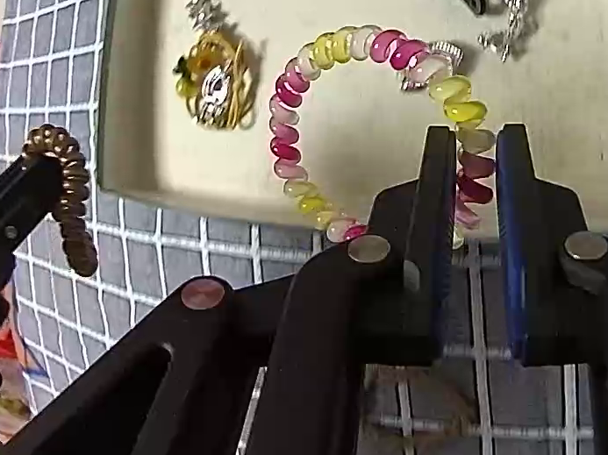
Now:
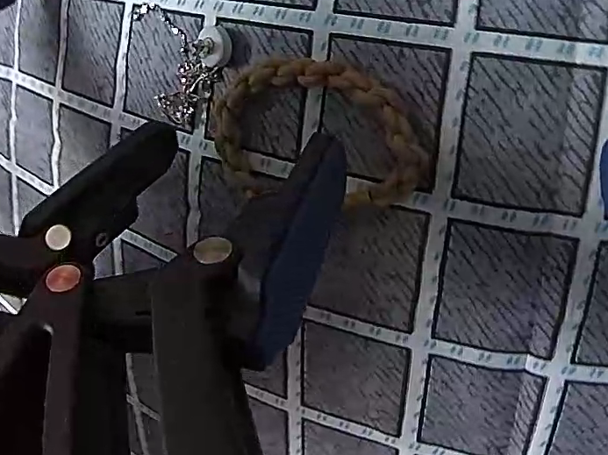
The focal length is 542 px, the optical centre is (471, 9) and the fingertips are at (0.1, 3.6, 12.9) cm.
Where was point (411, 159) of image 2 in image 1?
[464, 413]
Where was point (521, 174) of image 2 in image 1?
[526, 407]
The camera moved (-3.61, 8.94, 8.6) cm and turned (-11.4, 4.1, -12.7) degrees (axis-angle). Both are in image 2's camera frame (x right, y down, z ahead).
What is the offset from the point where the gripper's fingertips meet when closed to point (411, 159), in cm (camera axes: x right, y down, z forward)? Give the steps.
Same point in image 1: (464, 413)
Lens distortion: too large to triangulate
Depth ~ 12.2 cm
Right of the camera = (x - centre x) * depth / focal length = (411 - 471) * 12.2 / 542 = -1.4 cm
Down from the camera = (y - centre y) * depth / focal length = (159 - 9) * 12.2 / 542 = 3.4 cm
From the fingertips = (right, down, depth) - fingertips = (-1.4, 3.4, 12.2) - (0.1, 3.6, 12.9) = (-1.5, -0.2, -0.7) cm
If I closed now, would that point be between the fingertips? yes
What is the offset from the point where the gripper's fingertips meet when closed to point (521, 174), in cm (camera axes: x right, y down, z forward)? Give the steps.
Same point in image 1: (526, 407)
Lens distortion: too large to triangulate
Depth ~ 12.0 cm
Right of the camera ~ 1.2 cm
Down from the camera ~ 3.8 cm
From the fingertips = (right, down, depth) - fingertips = (1.2, 3.8, 12.0) - (0.1, 3.6, 12.9) = (1.1, 0.2, -0.9) cm
If I closed now, would that point be between the fingertips? yes
